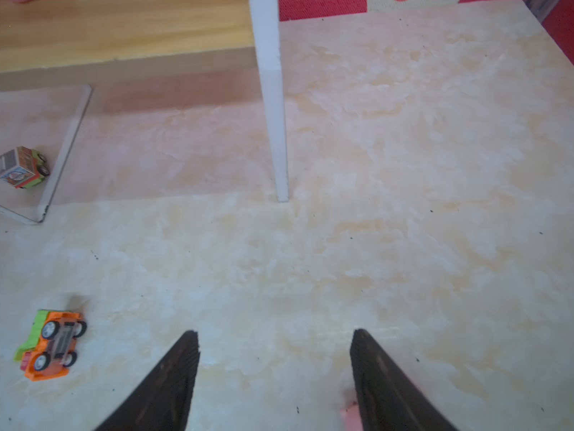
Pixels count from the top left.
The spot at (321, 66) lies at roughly 13.4 in from the camera.
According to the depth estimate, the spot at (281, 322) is 8.6 in from the camera.
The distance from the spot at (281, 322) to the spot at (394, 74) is 13.0 in.
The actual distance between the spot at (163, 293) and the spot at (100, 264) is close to 3.0 in.
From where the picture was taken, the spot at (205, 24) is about 4.8 in away.
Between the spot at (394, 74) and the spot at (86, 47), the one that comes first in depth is the spot at (86, 47).
